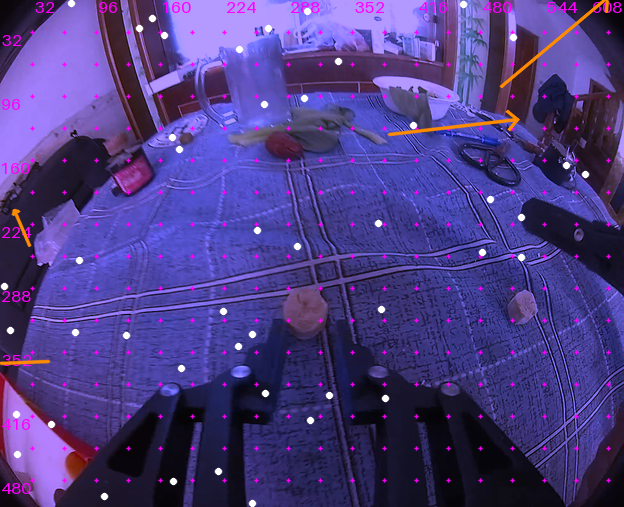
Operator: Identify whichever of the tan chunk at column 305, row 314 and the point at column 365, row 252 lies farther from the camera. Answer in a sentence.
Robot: The point at column 365, row 252 is more distant.
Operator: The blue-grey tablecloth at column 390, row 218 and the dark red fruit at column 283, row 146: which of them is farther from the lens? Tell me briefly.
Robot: the dark red fruit
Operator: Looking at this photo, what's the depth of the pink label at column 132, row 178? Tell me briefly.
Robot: Estimated at 23.8 centimeters.
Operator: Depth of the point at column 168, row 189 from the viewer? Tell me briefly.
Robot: Around 23.9 centimeters.
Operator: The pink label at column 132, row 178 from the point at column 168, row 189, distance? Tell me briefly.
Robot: roughly 7.1 centimeters
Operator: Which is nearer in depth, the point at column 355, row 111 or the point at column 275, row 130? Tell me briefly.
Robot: The point at column 275, row 130, I think.
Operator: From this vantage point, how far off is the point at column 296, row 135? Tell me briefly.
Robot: 24.9 centimeters.
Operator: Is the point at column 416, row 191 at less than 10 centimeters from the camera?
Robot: no
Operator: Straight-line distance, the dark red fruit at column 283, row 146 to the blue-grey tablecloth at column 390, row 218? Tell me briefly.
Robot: Looks like 14.3 centimeters.
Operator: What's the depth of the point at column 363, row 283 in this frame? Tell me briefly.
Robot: Somewhere near 14.1 centimeters.
